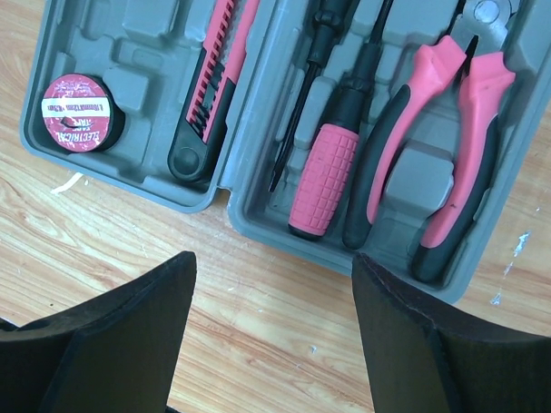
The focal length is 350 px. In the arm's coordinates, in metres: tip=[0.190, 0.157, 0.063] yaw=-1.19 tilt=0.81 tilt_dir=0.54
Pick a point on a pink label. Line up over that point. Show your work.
Pink label: at (75, 102)
Going straight down, the gripper lands at: (283, 251)
Offset right in the picture ~ -0.118 m
Offset up in the picture ~ 0.079 m
Picture right, in the arm's axes = (cos(yaw), sin(yaw)) = (cos(-1.19), sin(-1.19)) = (0.372, -0.928)
Picture up, in the arm's axes = (-sin(yaw), cos(yaw)) = (0.928, 0.372)
Move = offset right * picture right + offset up * picture up = -0.118 * (0.372, -0.928) + 0.079 * (0.928, 0.372) = (0.029, 0.139) m
Target = tip + move = (0.190, 0.157) + (0.029, 0.139) = (0.219, 0.296) m
Distance to move = sqrt(0.029**2 + 0.139**2) = 0.142 m
Lined up before the move (within 0.02 m)? 0.142 >= 0.02, so no
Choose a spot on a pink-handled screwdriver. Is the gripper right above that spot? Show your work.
Pink-handled screwdriver: at (323, 179)
Going straight down, the gripper lands at: (283, 251)
Offset right in the picture ~ 0.019 m
Offset up in the picture ~ 0.036 m
Picture right, in the arm's axes = (cos(yaw), sin(yaw)) = (cos(-1.19), sin(-1.19)) = (0.372, -0.928)
Picture up, in the arm's axes = (-sin(yaw), cos(yaw)) = (0.928, 0.372)
Move = offset right * picture right + offset up * picture up = 0.019 * (0.372, -0.928) + 0.036 * (0.928, 0.372) = (0.040, -0.004) m
Target = tip + move = (0.190, 0.157) + (0.040, -0.004) = (0.230, 0.153) m
Distance to move = sqrt(0.040**2 + (-0.004)**2) = 0.040 m
Lined up (within 0.02 m)? 0.040 >= 0.02, so no
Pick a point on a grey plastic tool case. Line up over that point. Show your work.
Grey plastic tool case: at (140, 44)
Going straight down, the gripper lands at: (283, 251)
Offset right in the picture ~ -0.085 m
Offset up in the picture ~ 0.111 m
Picture right, in the arm's axes = (cos(yaw), sin(yaw)) = (cos(-1.19), sin(-1.19)) = (0.372, -0.928)
Picture up, in the arm's axes = (-sin(yaw), cos(yaw)) = (0.928, 0.372)
Move = offset right * picture right + offset up * picture up = -0.085 * (0.372, -0.928) + 0.111 * (0.928, 0.372) = (0.071, 0.120) m
Target = tip + move = (0.190, 0.157) + (0.071, 0.120) = (0.261, 0.277) m
Distance to move = sqrt(0.071**2 + 0.120**2) = 0.139 m
Lined up before the move (within 0.02 m)? 0.139 >= 0.02, so no
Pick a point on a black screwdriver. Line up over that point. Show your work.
Black screwdriver: at (329, 17)
Going straight down, the gripper lands at: (283, 251)
Offset right in the picture ~ 0.021 m
Offset up in the picture ~ 0.111 m
Picture right, in the arm's axes = (cos(yaw), sin(yaw)) = (cos(-1.19), sin(-1.19)) = (0.372, -0.928)
Picture up, in the arm's axes = (-sin(yaw), cos(yaw)) = (0.928, 0.372)
Move = offset right * picture right + offset up * picture up = 0.021 * (0.372, -0.928) + 0.111 * (0.928, 0.372) = (0.111, 0.022) m
Target = tip + move = (0.190, 0.157) + (0.111, 0.022) = (0.301, 0.179) m
Distance to move = sqrt(0.111**2 + 0.022**2) = 0.113 m
Lined up before the move (within 0.02 m)? 0.113 >= 0.02, so no
